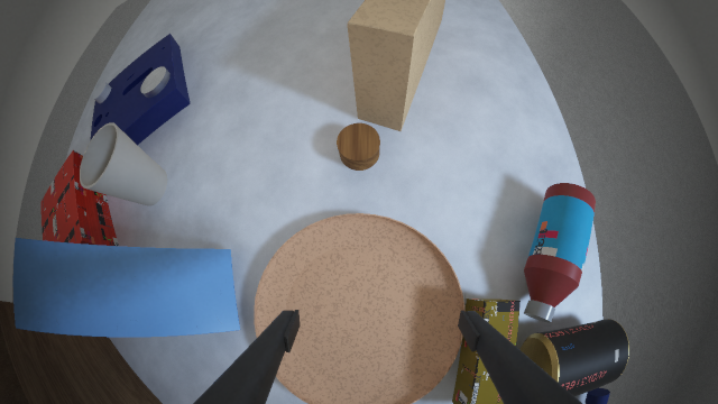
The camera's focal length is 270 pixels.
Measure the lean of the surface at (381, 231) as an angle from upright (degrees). 71 deg
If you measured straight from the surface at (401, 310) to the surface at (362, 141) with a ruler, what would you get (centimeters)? 16.8 centimeters
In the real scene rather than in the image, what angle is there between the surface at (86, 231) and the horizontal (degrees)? 89 deg
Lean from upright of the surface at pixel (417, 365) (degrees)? 80 deg
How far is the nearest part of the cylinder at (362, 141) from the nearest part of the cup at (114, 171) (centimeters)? 23.2 centimeters
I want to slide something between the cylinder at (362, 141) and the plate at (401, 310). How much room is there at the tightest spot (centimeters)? 5.1 centimeters
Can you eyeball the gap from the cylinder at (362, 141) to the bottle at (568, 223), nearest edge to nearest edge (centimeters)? 18.2 centimeters
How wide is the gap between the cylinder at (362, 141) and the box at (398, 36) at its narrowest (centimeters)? 1.8 centimeters
